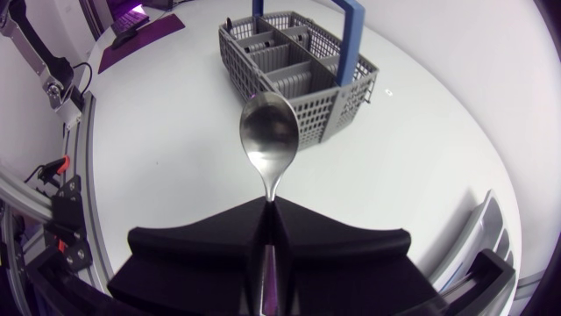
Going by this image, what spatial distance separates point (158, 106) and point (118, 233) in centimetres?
24.8

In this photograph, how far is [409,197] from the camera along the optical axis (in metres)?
0.252

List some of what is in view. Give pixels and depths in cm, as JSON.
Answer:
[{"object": "cutlery basket", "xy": [298, 65], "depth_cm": 23.2}]

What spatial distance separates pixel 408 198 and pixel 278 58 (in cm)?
29.3

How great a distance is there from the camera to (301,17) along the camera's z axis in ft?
0.983

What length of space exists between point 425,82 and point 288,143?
1.817 ft

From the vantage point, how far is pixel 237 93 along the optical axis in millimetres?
358

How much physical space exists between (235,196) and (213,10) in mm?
731

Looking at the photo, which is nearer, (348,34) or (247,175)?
(348,34)

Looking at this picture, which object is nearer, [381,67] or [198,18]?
[381,67]

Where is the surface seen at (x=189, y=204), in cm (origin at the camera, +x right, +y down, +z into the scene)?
(-11.3, 7.8, 24.9)

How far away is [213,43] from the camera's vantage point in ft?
1.523

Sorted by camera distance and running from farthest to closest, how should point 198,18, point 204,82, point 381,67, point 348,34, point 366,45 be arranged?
point 198,18 > point 366,45 > point 381,67 > point 204,82 > point 348,34

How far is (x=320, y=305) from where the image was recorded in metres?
0.030

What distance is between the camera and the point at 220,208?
0.248m

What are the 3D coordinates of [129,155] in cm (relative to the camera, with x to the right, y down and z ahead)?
(-25.3, 1.4, 28.7)

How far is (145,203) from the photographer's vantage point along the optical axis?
0.246 metres

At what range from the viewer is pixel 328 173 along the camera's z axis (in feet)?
0.905
